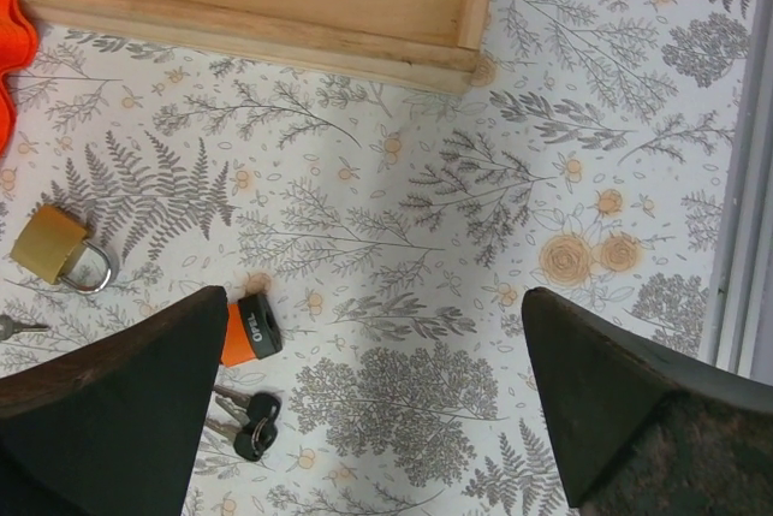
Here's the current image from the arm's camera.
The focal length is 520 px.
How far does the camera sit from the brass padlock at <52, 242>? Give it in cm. About 37.6 cm from the camera.
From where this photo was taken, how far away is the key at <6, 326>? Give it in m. Around 0.391 m.
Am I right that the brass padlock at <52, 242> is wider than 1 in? yep
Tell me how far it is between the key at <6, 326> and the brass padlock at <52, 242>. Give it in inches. Roughly 3.1 in.
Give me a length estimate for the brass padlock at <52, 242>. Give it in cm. Approximately 7.2 cm.
